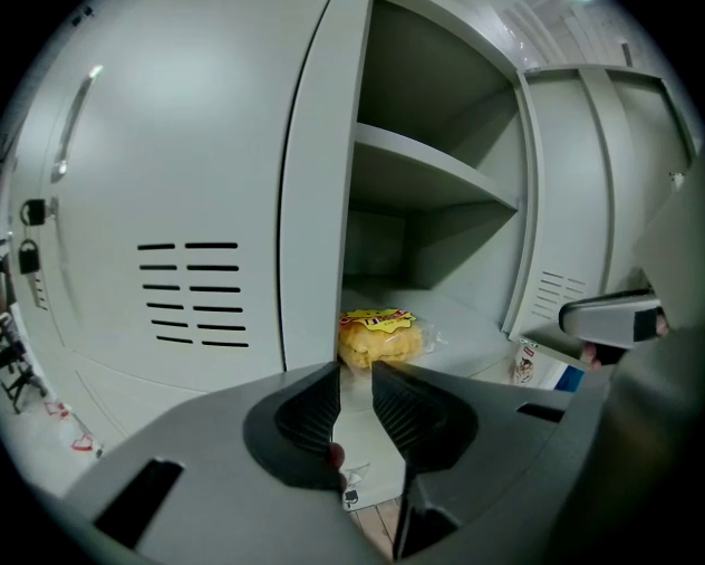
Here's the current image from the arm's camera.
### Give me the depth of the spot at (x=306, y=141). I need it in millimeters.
61 mm

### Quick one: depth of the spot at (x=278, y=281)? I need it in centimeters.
7.7 cm

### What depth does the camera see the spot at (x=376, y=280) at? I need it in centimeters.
45.8 cm

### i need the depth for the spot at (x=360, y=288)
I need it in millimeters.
375 mm

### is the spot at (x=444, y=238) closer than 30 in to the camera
yes

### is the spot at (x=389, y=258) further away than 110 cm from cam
no

